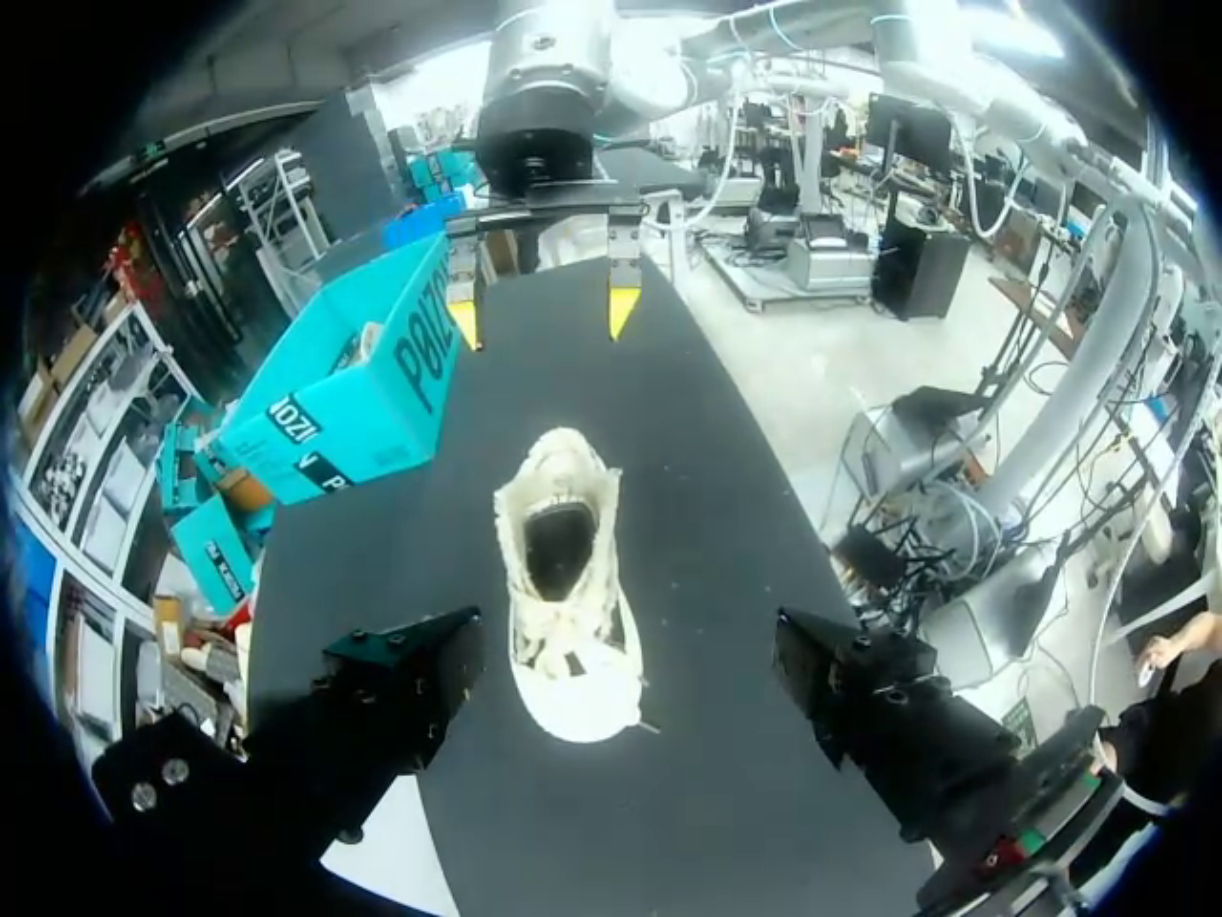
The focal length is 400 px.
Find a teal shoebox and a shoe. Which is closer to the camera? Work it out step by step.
Teal shoebox: pixel (356, 383), depth ≈ 32.2 cm
Shoe: pixel (562, 602), depth ≈ 23.8 cm
Compare the depths: 23.8 < 32.2
Closer to the camera: shoe
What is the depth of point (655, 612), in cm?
31.4
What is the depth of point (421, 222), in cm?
112.8
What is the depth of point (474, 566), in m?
0.357
